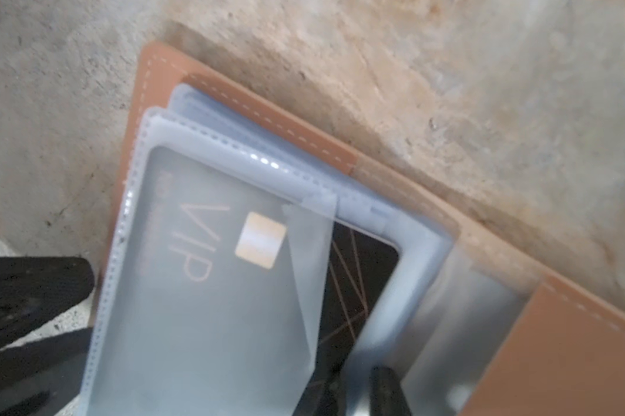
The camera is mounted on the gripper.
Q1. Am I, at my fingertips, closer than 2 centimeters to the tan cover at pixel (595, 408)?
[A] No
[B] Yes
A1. [A] No

